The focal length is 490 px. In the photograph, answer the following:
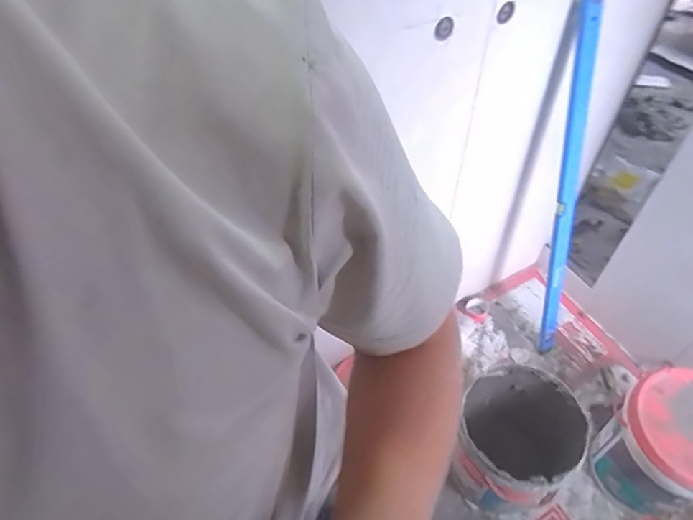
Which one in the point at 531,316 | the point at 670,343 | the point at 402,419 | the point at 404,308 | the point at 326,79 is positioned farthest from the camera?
the point at 531,316

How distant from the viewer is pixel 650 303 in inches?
58.84

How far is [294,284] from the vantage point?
22.0cm

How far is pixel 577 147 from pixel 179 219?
123.5 cm

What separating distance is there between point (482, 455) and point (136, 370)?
109.1 cm

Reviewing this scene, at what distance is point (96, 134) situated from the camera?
0.519ft

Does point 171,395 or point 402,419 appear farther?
point 402,419

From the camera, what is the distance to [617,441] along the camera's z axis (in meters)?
1.191

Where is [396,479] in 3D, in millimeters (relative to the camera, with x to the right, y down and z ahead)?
(34, 150, 325)

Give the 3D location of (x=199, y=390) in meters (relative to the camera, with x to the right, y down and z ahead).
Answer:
(-0.061, 0.054, 0.204)

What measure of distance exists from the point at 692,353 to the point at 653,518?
1.602ft

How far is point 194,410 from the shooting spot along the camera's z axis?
0.675 feet

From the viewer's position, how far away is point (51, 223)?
156 millimetres

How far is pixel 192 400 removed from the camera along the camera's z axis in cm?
20.4

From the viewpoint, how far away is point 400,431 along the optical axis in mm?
338

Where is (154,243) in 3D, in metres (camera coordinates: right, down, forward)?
(-0.067, -0.005, 0.174)

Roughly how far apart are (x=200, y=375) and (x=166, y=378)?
0.014m

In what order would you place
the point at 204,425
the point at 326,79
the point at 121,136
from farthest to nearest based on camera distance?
the point at 204,425, the point at 326,79, the point at 121,136

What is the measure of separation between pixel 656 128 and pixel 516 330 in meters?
1.362

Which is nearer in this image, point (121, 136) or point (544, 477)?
point (121, 136)

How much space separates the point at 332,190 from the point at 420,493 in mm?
231

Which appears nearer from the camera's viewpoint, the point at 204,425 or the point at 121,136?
the point at 121,136

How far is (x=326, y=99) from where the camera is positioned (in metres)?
0.184
